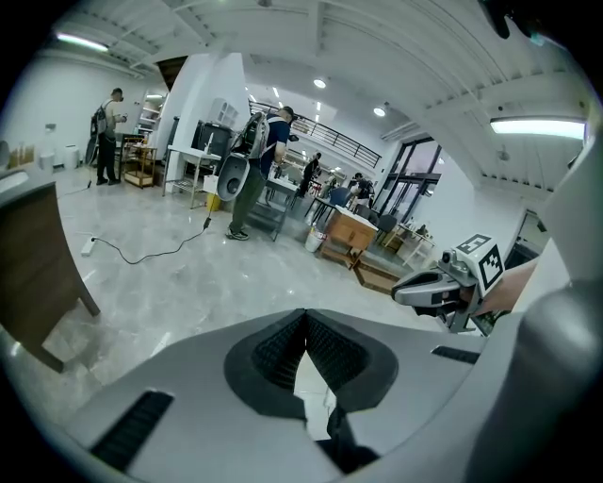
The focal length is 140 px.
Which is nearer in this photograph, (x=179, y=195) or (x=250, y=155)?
(x=250, y=155)

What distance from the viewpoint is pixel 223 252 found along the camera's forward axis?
4.389ft

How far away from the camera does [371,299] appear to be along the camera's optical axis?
65.50 inches

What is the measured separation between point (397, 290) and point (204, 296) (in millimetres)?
1111

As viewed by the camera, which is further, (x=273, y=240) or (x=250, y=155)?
(x=273, y=240)

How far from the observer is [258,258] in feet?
4.929

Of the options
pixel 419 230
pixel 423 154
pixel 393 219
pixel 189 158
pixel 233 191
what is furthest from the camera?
pixel 423 154

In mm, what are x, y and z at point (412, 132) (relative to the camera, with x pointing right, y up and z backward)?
(4372, 4318, -4032)

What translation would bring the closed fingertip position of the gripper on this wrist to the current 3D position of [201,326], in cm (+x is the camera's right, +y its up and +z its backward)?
(-61.6, -46.5, -56.0)

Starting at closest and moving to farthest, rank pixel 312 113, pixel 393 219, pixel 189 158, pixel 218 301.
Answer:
1. pixel 218 301
2. pixel 189 158
3. pixel 393 219
4. pixel 312 113

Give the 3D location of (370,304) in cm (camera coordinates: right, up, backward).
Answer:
(83.4, -78.4, -156.9)

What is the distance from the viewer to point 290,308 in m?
1.110

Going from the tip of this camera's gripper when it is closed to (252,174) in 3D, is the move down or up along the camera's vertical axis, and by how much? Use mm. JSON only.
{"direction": "up", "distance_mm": 730}

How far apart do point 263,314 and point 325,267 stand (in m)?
1.164

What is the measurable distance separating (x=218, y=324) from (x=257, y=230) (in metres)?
1.489

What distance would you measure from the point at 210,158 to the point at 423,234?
4.075m

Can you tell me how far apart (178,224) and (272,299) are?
4.592ft

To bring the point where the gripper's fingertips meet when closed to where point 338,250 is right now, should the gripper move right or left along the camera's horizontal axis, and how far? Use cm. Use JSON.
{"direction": "right", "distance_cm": 59.3}

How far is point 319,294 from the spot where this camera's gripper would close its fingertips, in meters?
1.394

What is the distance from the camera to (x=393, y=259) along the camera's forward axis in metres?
2.965

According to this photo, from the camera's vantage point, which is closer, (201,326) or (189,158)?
(201,326)

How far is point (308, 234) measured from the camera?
2.352 m

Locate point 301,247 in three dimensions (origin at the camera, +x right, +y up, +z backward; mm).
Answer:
(-12, -111, -2181)

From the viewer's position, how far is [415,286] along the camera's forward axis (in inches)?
7.37

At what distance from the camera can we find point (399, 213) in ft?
14.880

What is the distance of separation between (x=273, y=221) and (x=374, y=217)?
1.822 meters

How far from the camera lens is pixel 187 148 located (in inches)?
65.57
